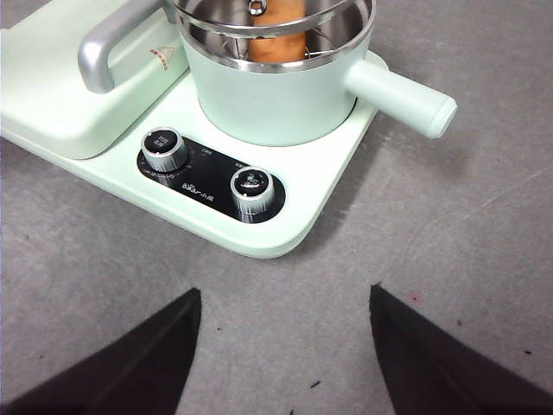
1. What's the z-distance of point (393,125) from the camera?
approximately 43.1 centimeters
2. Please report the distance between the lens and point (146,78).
approximately 34.9 centimeters
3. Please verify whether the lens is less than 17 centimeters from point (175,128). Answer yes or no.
no
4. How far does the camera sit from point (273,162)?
approximately 33.4 centimeters
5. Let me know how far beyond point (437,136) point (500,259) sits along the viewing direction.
approximately 6.1 centimeters
